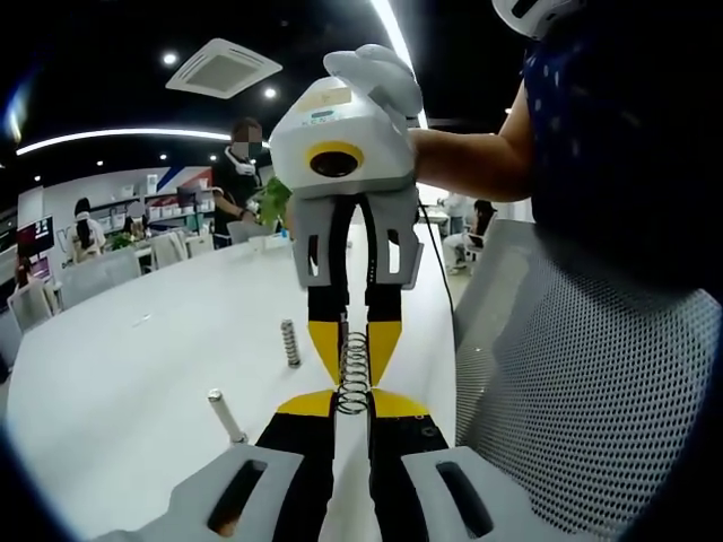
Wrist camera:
I want to know how far the point at column 302, row 189 is from the camera. Answer in centimeters. Answer in JSON.
Answer:
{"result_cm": 13.3}
Guess how far the point at column 397, row 150 is from the lens. Answer in centimeters. Answer in JSON.
Answer:
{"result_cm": 10.3}
Tell me how far into the scene the point at column 272, row 463 sits, measured from the camera. Answer in centimeters. Answer in JSON.
Answer:
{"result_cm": 4.8}
Quick one: depth of the point at column 173, row 174? Answer in centimeters. Answer in JSON.
Answer:
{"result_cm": 332.0}
